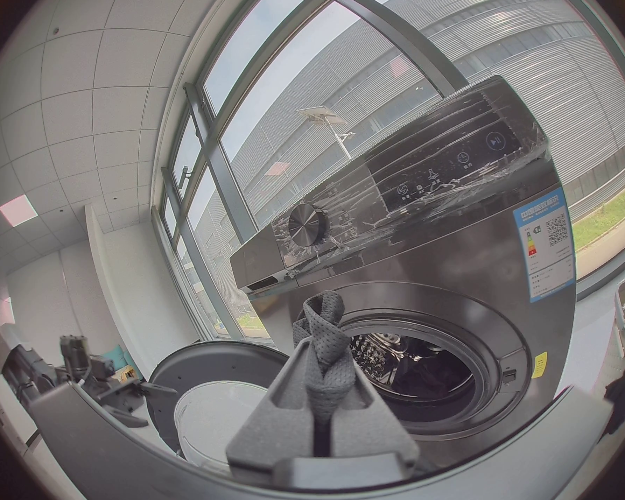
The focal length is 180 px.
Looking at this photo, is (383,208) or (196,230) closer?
(383,208)

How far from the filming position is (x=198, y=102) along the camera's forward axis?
1335mm

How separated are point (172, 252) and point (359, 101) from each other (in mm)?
3940

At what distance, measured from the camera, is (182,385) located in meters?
0.29

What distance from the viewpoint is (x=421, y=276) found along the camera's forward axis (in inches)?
7.40

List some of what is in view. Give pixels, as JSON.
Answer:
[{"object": "pinched cloth", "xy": [324, 325]}]

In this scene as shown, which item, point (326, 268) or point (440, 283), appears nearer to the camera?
point (440, 283)

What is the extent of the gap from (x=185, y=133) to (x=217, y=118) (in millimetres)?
1002

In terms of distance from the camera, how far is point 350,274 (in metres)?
0.24

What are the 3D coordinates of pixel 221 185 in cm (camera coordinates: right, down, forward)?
(-72.4, -50.2, 130.0)

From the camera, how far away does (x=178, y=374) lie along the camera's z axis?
287 millimetres

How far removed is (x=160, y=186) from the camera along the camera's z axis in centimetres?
263.4

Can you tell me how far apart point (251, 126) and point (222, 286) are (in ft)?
6.19

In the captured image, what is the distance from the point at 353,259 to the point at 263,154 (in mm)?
1249

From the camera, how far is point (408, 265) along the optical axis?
19.2cm

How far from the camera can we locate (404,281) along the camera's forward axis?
202 mm

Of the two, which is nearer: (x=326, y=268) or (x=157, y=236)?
(x=326, y=268)

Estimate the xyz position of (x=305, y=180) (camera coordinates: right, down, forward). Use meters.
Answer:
(-0.044, -0.413, 1.040)
